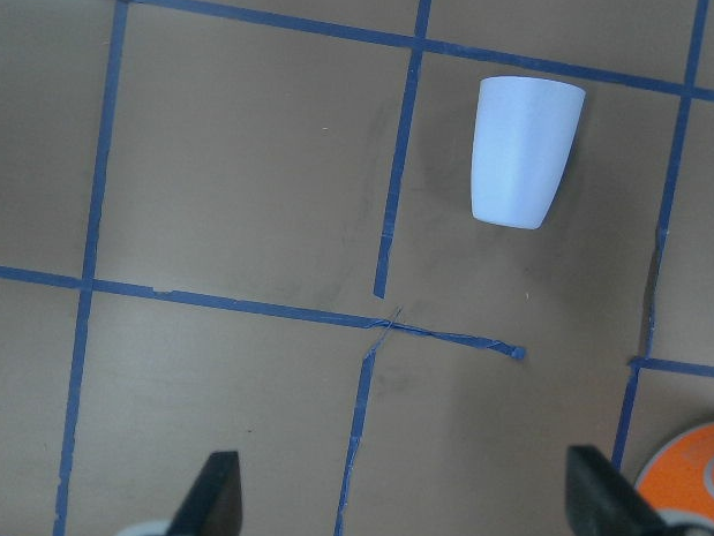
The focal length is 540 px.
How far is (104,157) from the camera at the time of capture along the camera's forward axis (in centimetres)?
44.1

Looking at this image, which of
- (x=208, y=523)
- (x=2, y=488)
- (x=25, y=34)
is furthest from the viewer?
(x=2, y=488)

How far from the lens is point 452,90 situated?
1.474ft

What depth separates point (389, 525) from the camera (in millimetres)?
476

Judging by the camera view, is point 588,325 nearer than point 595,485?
No

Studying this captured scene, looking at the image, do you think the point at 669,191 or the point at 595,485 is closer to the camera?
the point at 595,485

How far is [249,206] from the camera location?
449 mm

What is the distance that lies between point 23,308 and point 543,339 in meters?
0.444

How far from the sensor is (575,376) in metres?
0.473

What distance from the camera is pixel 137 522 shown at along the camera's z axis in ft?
1.528

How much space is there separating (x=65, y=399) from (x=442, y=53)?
1.417 feet

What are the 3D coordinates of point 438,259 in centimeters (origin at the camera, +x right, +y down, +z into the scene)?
(7.0, -0.7, 46.0)

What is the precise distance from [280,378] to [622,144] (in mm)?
356

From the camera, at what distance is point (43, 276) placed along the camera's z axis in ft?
1.463

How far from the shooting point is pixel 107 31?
433 mm

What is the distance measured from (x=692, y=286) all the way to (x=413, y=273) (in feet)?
0.817

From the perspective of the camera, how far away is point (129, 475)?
1.516ft

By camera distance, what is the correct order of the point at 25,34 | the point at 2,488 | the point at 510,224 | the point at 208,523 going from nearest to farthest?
the point at 208,523
the point at 510,224
the point at 25,34
the point at 2,488

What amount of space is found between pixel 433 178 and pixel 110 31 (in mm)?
289

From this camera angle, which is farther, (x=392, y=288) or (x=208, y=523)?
(x=392, y=288)

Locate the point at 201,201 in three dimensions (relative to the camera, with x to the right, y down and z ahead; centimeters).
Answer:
(-13.0, -5.6, 44.7)

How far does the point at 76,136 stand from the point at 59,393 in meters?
0.216

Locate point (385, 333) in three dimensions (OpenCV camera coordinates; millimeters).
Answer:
(25, 57, 463)
